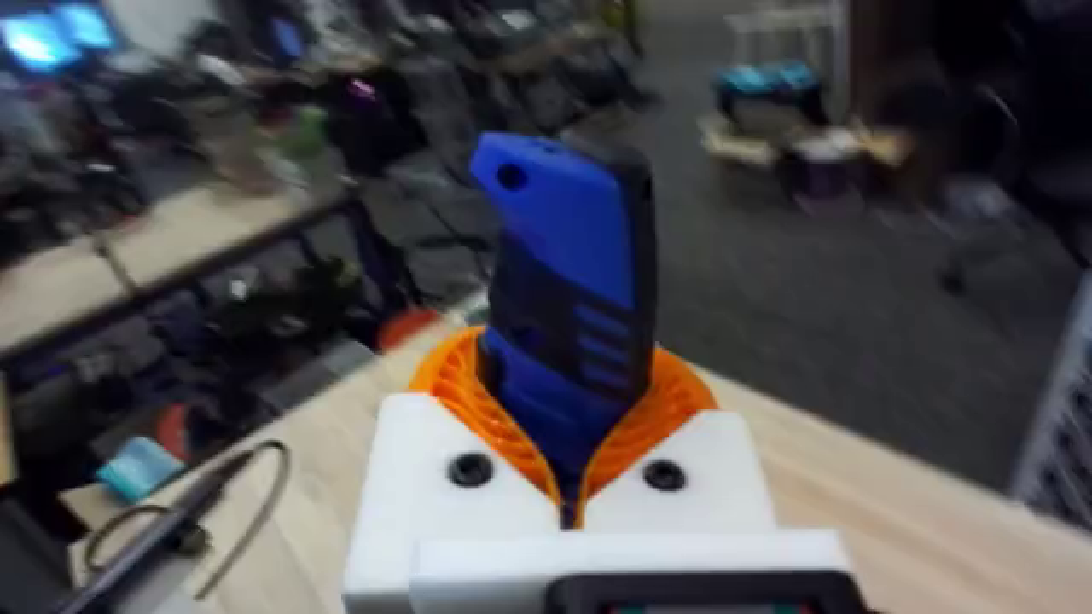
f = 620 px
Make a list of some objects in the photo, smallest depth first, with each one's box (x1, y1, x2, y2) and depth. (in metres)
- wooden desk: [205, 321, 1092, 614], 0.609 m
- black cable: [85, 225, 143, 302], 1.886 m
- wooden desk: [0, 186, 309, 356], 1.908 m
- office chair: [938, 5, 1092, 293], 2.081 m
- wooden desk: [483, 22, 614, 75], 3.968 m
- wooden desk: [239, 53, 386, 87], 4.594 m
- computer monitor: [271, 17, 307, 61], 4.947 m

